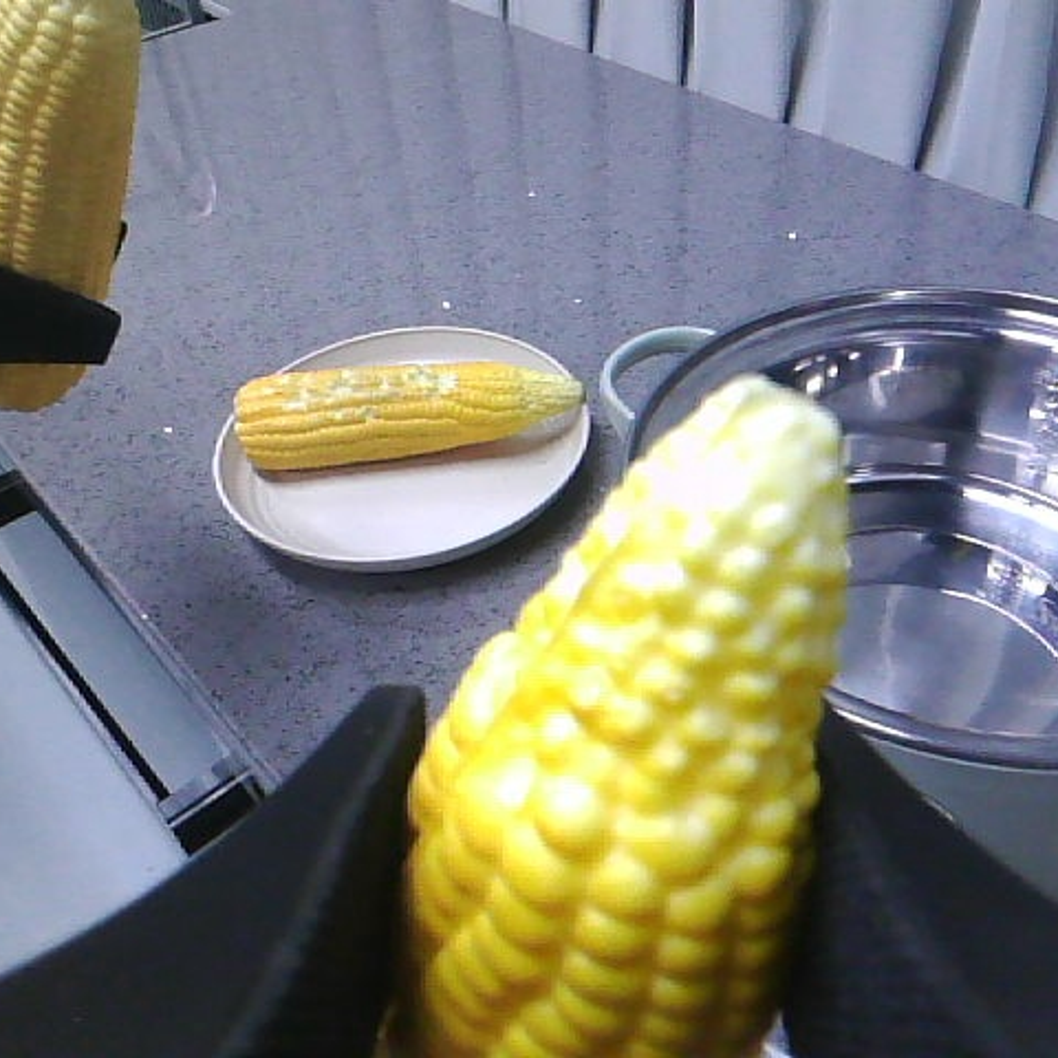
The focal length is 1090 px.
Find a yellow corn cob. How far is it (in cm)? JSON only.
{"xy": [616, 787], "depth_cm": 8.4}
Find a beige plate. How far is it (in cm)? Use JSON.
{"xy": [415, 512], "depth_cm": 55.6}
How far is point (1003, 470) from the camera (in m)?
0.46
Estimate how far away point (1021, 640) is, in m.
0.45
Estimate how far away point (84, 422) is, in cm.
63.8
